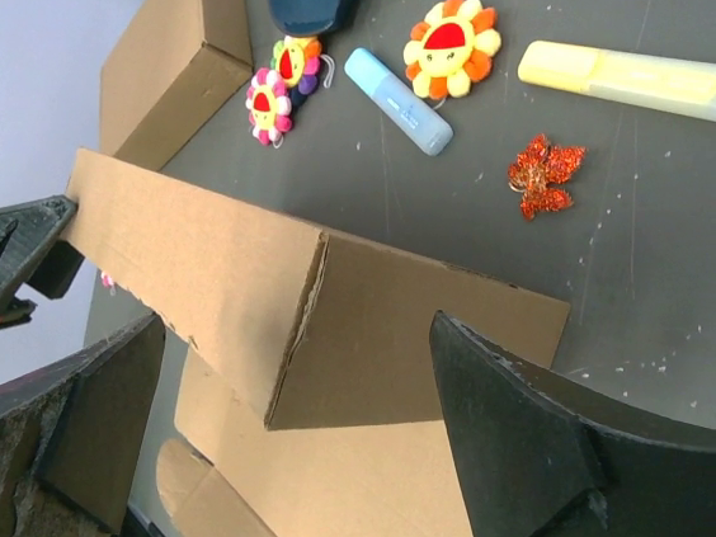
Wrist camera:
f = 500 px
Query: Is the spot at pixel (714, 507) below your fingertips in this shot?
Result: yes
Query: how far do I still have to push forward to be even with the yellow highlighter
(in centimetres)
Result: 13.4
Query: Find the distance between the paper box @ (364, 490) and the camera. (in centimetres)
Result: 33.5
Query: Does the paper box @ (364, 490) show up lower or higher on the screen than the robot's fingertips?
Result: lower
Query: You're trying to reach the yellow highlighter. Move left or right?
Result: right
